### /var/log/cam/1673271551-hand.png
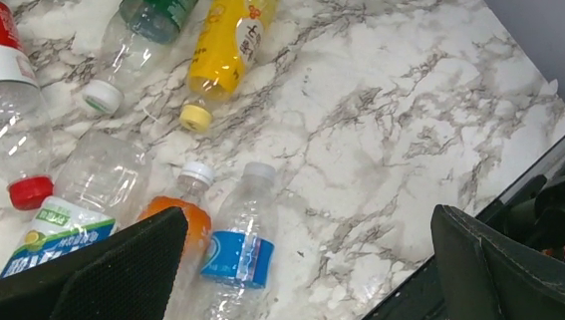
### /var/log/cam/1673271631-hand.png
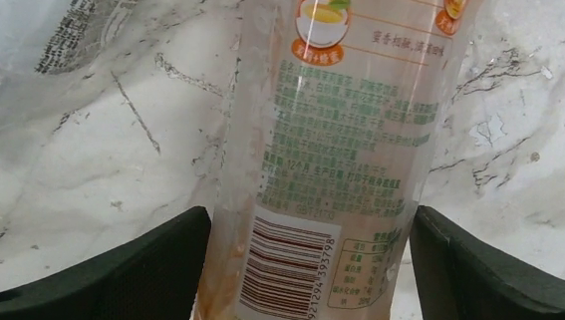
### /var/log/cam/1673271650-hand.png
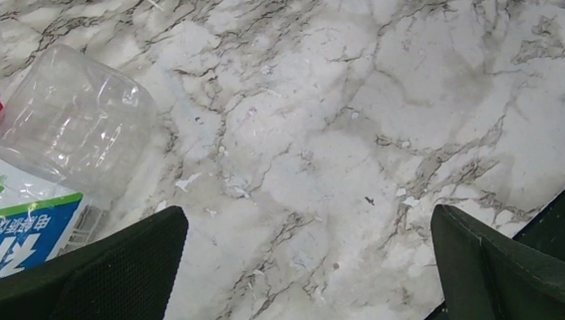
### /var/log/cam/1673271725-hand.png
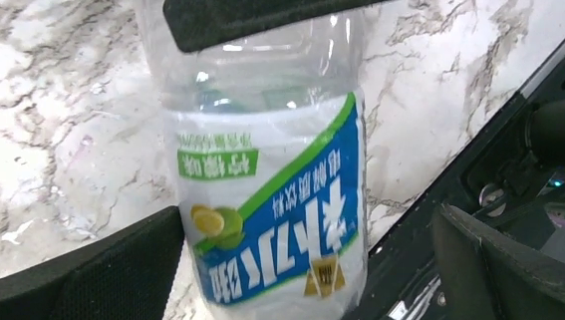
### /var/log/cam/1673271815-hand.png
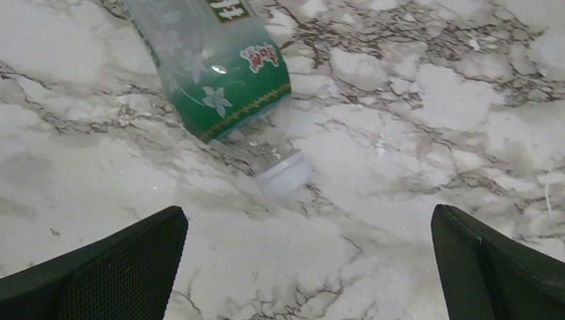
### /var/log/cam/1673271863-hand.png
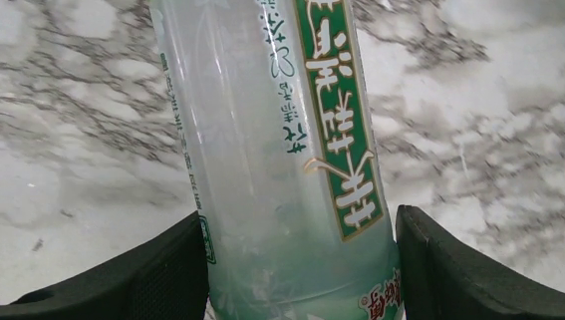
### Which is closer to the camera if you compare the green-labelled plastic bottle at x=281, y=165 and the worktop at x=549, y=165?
green-labelled plastic bottle

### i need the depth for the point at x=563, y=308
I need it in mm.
58

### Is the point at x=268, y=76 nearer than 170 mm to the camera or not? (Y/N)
Y

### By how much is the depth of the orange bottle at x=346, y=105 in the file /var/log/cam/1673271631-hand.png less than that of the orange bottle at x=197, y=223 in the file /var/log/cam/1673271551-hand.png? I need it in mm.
284

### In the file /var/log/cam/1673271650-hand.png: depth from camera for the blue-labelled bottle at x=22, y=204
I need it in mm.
217

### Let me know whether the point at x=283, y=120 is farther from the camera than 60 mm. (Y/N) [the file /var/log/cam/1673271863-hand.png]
Y

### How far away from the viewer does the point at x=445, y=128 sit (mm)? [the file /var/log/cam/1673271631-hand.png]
166

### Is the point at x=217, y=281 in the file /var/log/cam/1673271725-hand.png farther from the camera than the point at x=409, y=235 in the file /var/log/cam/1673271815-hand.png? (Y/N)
N

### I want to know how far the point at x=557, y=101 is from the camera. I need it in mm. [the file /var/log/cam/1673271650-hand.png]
360

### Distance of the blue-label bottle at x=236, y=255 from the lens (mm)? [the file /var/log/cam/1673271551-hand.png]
377

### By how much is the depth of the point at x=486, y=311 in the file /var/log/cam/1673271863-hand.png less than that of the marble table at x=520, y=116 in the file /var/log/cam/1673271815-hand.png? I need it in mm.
220

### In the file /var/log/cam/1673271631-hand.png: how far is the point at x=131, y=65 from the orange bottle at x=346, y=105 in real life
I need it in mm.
88

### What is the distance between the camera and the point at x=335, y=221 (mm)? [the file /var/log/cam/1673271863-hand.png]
110

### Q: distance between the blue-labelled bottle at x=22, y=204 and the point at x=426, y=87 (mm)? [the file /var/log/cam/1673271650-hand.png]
280

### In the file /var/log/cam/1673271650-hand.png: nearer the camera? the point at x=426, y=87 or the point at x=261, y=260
point at x=261, y=260

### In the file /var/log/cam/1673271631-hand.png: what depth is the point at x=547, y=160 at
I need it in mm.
172

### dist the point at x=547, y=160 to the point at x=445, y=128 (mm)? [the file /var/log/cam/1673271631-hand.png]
50

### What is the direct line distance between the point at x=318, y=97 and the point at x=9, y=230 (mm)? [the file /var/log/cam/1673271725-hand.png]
236

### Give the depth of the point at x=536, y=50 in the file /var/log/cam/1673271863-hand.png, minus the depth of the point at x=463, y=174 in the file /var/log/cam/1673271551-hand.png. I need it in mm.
-238

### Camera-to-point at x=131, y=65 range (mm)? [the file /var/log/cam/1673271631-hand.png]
154

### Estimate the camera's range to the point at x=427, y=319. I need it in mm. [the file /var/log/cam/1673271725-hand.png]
349

